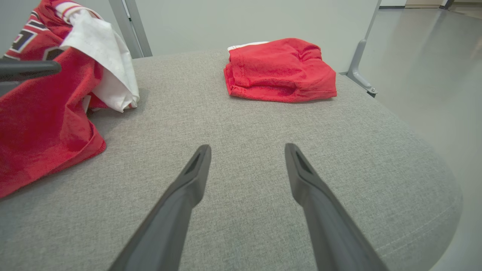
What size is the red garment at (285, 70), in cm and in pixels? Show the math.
Actual size ≈ 16.4 cm
Edges: (224, 73), (331, 68)
Size in pixels = sqrt((331 - 224)^2 + (73 - 68)^2) = 107 px
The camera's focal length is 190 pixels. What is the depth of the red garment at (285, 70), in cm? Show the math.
Depth = focal length * actual size / size in pixels = 190 * 16.4 / 107 = 29.1 cm
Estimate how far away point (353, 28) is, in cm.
82.6
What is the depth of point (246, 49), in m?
0.308
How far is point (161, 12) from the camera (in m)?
0.626
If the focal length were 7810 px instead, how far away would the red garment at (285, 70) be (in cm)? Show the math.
Depth = focal length * actual size / size in pixels = 7810 * 16.4 / 107 = 1197.0 cm
